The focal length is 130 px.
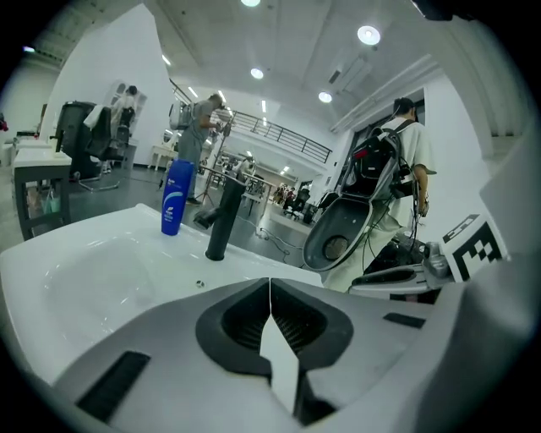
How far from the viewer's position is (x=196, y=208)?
6.064 feet

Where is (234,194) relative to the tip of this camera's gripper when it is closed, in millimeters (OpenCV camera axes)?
(-75, -94, 127)

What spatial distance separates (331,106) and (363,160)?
567.2 centimetres

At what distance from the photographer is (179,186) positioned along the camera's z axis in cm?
23.8

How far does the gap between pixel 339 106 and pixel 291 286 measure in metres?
6.379

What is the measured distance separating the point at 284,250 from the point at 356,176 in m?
1.278

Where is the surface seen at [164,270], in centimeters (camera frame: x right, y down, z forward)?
(-19.5, 10.2, 18.7)

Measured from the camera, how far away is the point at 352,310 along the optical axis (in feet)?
0.170

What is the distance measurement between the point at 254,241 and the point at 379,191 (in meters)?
1.394

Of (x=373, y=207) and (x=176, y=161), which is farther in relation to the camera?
(x=373, y=207)

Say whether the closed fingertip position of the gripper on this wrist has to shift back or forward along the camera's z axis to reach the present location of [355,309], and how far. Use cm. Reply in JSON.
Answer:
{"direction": "back", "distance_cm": 5.8}

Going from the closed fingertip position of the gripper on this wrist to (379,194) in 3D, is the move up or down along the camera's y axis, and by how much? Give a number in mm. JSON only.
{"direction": "up", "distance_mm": 150}

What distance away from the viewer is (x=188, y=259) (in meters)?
0.238

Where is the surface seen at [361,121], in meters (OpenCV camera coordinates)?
(3.480, -3.573, 3.560)

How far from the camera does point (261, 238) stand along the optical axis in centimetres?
177.5

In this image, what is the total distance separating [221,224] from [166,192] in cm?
15.2

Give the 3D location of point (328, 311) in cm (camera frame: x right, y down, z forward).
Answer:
(3.1, 5.1, 5.5)

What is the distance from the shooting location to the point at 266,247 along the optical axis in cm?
156.6

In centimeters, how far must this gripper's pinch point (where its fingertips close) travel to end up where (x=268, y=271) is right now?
21.4

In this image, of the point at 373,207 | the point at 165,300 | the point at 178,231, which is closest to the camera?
the point at 165,300

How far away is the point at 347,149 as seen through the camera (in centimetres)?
457.4

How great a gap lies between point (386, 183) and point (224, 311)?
71.6cm

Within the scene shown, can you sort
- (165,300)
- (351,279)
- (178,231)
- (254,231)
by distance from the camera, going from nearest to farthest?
1. (165,300)
2. (178,231)
3. (351,279)
4. (254,231)

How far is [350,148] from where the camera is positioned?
4.535 meters

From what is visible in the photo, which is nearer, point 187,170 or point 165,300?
point 165,300

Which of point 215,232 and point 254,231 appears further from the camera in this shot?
point 254,231

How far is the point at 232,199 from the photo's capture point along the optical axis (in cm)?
23.9
